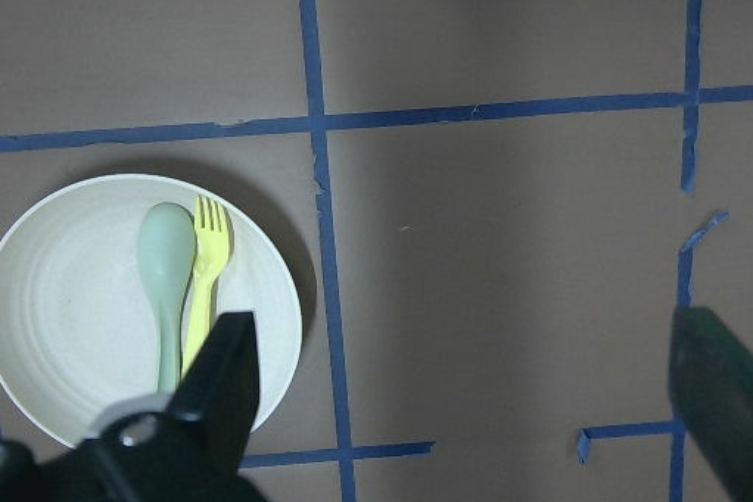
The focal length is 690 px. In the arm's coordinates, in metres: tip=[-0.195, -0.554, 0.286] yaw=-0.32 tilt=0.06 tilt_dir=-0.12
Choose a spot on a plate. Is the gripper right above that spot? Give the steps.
Plate: at (68, 324)
Spot straight below the gripper: (413, 136)
Gap right in the picture ≈ -0.231 m
Gap up in the picture ≈ -0.121 m
Picture right, in the arm's axes = (cos(yaw), sin(yaw)) = (cos(-0.32), sin(-0.32)) = (0.949, -0.315)
Picture up, in the arm's axes = (-sin(yaw), cos(yaw)) = (0.315, 0.949)
Move = gap right * picture right + gap up * picture up = -0.231 * (0.949, -0.315) + (-0.121) * (0.315, 0.949) = (-0.257, -0.042) m
Goal = tip + move = (-0.195, -0.554) + (-0.257, -0.042) = (-0.452, -0.596) m
Length of the move = sqrt((-0.257)^2 + (-0.042)^2) = 0.260 m
Lined up (within 0.02 m)? 0.260 >= 0.02, so no
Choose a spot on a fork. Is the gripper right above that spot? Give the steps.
Fork: at (212, 223)
Spot straight below the gripper: (413, 136)
Gap right in the picture ≈ -0.127 m
Gap up in the picture ≈ -0.049 m
Picture right, in the arm's axes = (cos(yaw), sin(yaw)) = (cos(-0.32), sin(-0.32)) = (0.949, -0.315)
Picture up, in the arm's axes = (-sin(yaw), cos(yaw)) = (0.315, 0.949)
Move = gap right * picture right + gap up * picture up = -0.127 * (0.949, -0.315) + (-0.049) * (0.315, 0.949) = (-0.136, -0.006) m
Goal = tip + move = (-0.195, -0.554) + (-0.136, -0.006) = (-0.331, -0.560) m
Length of the move = sqrt((-0.136)^2 + (-0.006)^2) = 0.136 m
Lined up (within 0.02 m)? 0.136 >= 0.02, so no
